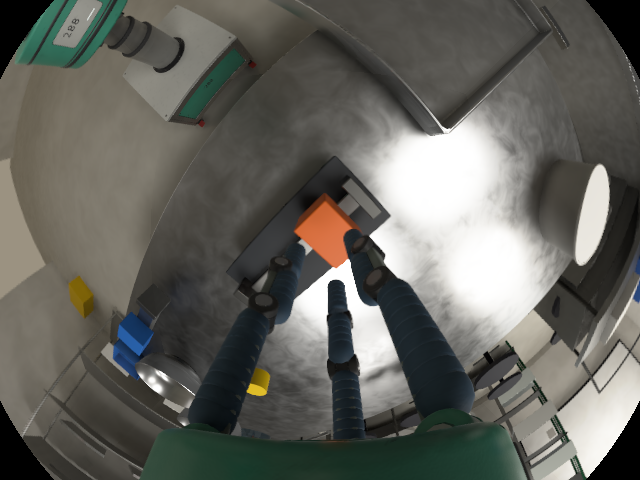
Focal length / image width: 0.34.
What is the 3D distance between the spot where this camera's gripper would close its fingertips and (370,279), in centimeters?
7.6

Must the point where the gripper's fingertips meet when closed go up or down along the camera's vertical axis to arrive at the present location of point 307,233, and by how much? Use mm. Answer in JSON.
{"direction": "up", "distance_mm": 28}

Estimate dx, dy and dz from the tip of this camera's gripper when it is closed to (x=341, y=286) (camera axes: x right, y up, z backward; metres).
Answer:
(0.011, -0.018, -0.009)

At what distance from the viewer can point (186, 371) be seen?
1.661 feet

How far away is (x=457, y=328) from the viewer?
479 millimetres

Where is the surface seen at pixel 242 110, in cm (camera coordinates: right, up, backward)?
(-13.1, 22.0, -30.4)

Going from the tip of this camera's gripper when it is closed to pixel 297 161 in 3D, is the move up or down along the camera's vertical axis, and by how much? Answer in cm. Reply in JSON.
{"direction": "up", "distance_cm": 15.0}

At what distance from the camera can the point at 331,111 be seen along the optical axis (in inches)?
12.06

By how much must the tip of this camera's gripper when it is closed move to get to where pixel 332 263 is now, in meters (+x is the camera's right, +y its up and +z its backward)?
(0.008, -0.007, -0.089)

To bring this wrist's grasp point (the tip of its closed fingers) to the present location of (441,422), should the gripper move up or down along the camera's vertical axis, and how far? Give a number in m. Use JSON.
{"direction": "down", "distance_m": 0.017}

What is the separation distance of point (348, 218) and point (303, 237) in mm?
66

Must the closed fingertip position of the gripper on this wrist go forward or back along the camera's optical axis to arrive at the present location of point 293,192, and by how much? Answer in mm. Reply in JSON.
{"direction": "forward", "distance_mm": 192}

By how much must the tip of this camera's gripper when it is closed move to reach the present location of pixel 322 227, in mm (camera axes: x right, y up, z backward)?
(-4, 34, -72)

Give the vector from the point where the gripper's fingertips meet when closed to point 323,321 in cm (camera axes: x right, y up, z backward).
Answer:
(0.1, -16.2, -29.5)

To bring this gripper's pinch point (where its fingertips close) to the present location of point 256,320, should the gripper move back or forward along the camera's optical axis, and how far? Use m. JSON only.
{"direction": "back", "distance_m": 0.080}

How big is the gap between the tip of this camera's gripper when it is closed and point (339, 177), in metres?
0.16

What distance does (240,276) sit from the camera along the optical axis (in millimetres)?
346

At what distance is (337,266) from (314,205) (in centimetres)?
7.8

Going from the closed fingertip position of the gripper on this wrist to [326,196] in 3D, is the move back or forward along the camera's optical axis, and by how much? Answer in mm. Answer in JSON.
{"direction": "forward", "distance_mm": 95}

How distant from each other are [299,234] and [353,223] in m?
0.07
